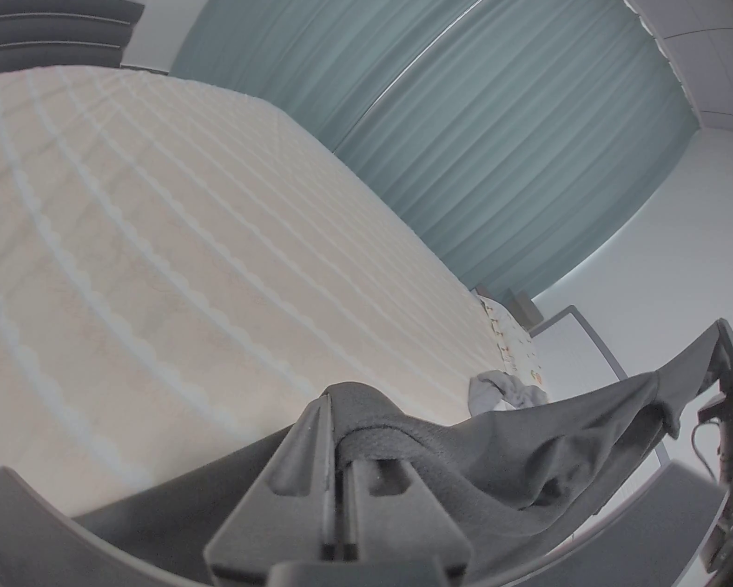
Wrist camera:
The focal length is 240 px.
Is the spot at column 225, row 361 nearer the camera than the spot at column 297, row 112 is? yes
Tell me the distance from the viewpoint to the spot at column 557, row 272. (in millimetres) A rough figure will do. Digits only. 1527
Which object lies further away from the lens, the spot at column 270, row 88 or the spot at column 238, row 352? spot at column 270, row 88
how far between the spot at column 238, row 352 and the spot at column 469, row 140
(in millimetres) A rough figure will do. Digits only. 1565
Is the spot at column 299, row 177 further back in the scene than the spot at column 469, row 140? no
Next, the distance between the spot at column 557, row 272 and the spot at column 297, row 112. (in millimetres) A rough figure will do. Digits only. 2107
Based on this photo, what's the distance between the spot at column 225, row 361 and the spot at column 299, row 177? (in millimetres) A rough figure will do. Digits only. 540
